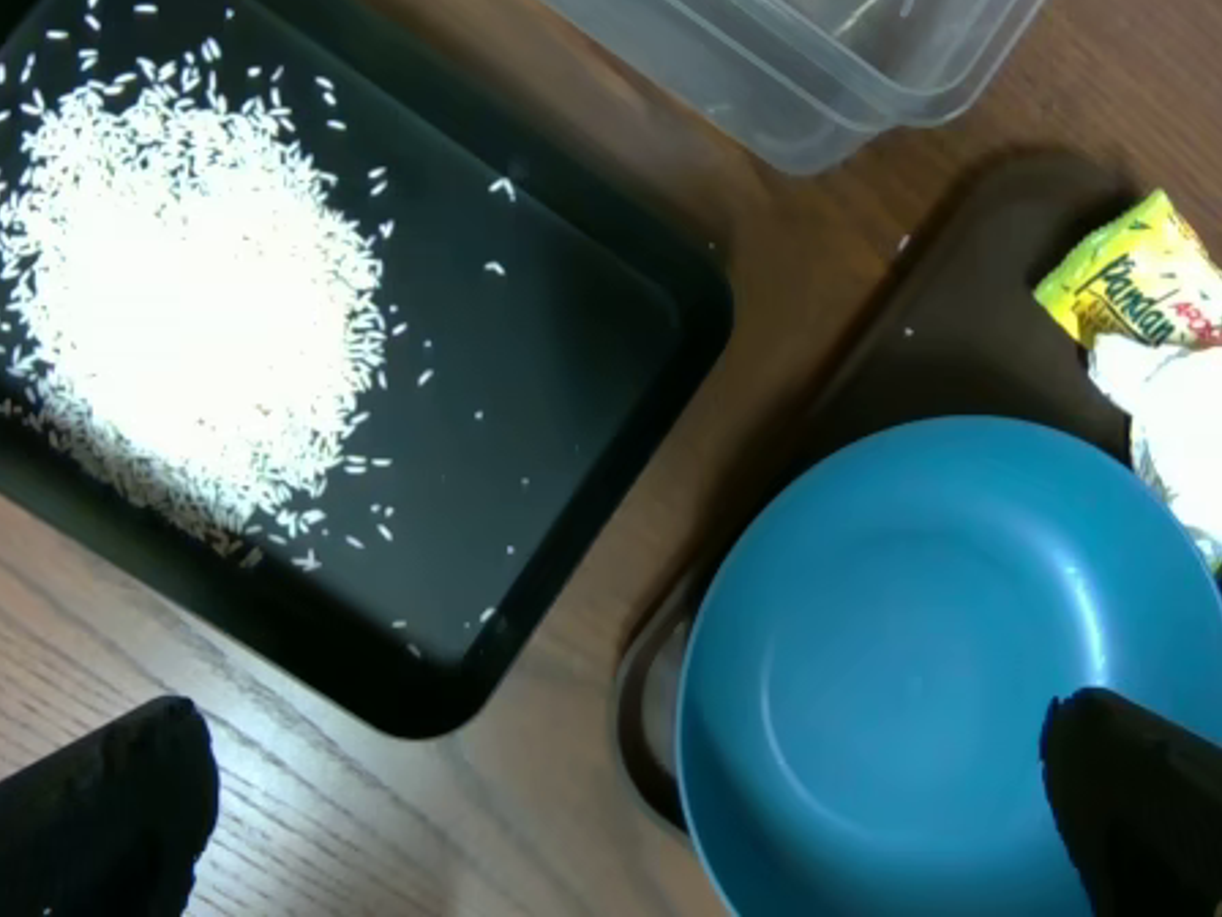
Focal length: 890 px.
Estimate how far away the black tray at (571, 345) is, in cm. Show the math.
Physical size: about 20.4 cm
Edges: (51, 523), (384, 24)
Size in the image = sqrt((384 - 51)^2 + (523 - 24)^2) = 600 px
Distance from the camera = focal length * physical size / size in the image = 890 * 20.4 / 600 = 30.3 cm
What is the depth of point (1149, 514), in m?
0.308
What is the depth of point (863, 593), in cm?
33.4
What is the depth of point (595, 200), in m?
0.322
